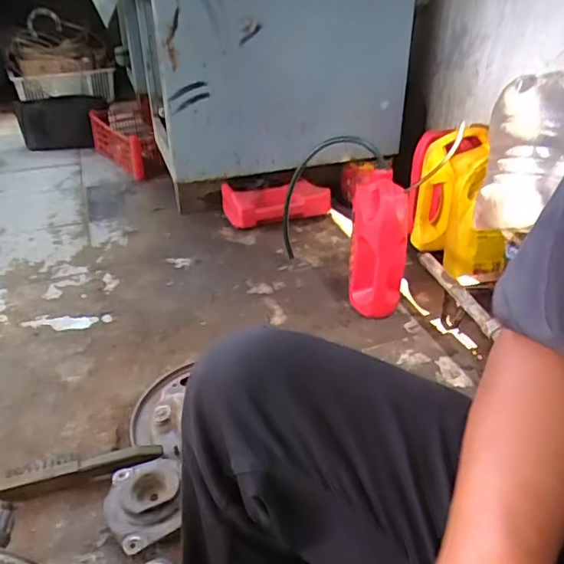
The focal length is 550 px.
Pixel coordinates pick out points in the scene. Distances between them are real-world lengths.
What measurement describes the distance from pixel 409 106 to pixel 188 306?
75.9 centimetres

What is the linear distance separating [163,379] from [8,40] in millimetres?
2003

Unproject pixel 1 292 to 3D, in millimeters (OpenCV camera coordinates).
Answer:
(-649, 24, 1264)

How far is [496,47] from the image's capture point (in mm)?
1233

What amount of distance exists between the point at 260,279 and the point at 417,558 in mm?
987

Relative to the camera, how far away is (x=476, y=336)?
3.634 feet

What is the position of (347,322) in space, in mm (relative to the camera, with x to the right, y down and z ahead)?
(142, 89, 1182)

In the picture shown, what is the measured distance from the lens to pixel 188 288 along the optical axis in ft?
4.250

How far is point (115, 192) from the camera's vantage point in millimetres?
1724

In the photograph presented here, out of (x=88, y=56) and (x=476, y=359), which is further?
(x=88, y=56)

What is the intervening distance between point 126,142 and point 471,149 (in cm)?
115.2

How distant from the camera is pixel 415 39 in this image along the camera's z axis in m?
1.337

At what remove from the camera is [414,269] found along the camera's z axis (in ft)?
4.476

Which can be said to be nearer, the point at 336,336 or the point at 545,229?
the point at 545,229

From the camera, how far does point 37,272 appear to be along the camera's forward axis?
134.9cm

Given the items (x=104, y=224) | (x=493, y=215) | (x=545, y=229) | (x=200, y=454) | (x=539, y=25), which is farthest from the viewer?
(x=104, y=224)

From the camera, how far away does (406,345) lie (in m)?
1.101

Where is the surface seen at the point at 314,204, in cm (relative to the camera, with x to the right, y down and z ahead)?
(8.9, -20.9, 148.7)

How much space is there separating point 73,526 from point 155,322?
1.537ft

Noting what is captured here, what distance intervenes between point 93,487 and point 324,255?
80.3 centimetres

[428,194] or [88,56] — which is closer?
[428,194]

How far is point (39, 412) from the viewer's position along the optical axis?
95.6 cm

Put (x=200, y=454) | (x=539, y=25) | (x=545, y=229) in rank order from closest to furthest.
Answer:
(x=545, y=229) → (x=200, y=454) → (x=539, y=25)
